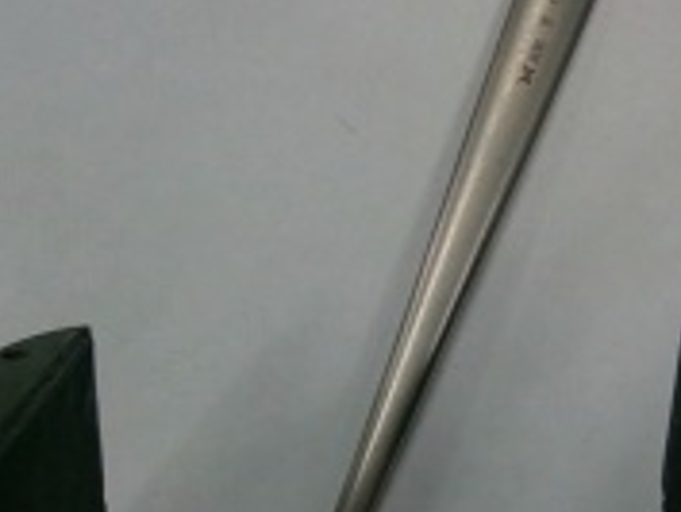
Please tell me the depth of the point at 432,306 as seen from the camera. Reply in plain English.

The camera sees the point at 432,306 at a depth of 13.8 centimetres.

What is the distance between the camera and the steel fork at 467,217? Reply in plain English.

The steel fork at 467,217 lies at roughly 14.1 centimetres from the camera.

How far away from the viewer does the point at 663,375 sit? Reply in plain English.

The camera is separated from the point at 663,375 by 13.7 centimetres.

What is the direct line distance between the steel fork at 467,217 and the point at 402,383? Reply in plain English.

The vector from the steel fork at 467,217 to the point at 402,383 has a length of 3.0 centimetres.

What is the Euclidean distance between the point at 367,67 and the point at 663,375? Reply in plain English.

The estimated distance from the point at 663,375 to the point at 367,67 is 7.2 centimetres.

